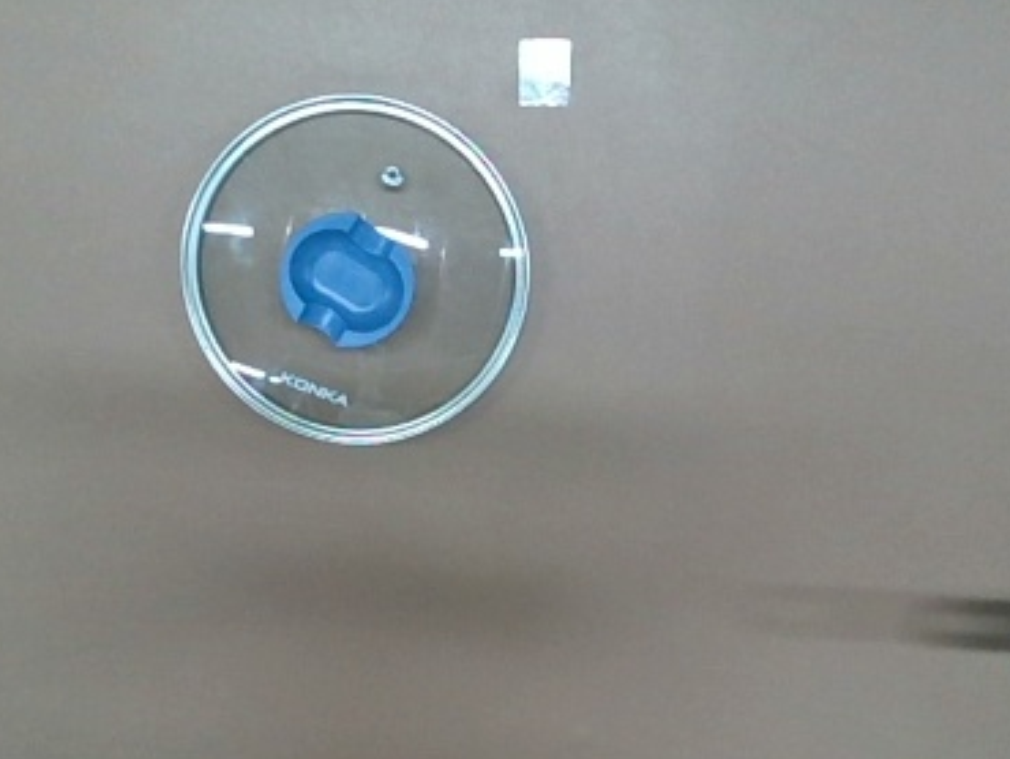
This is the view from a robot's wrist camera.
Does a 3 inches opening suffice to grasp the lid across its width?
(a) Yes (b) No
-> b
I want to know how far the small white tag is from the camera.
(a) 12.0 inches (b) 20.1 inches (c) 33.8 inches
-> b
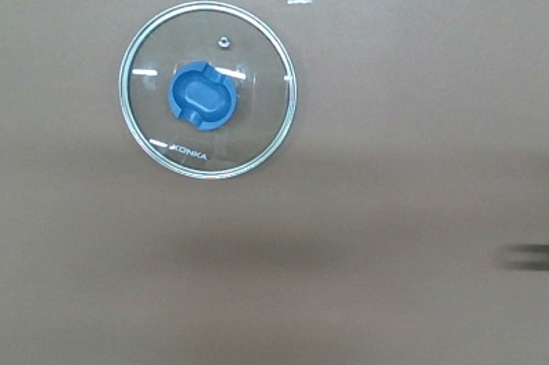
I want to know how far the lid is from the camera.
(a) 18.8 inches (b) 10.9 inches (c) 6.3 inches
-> a
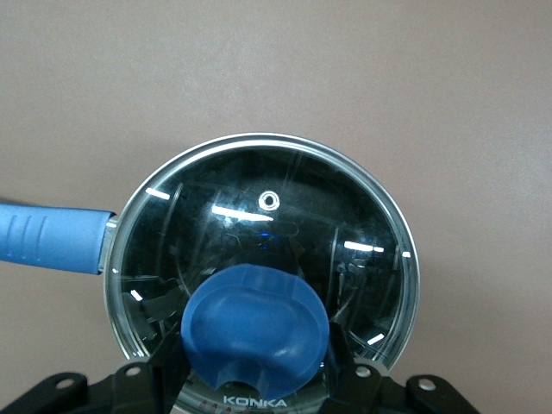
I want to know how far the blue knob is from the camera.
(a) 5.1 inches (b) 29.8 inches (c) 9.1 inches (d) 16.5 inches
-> a
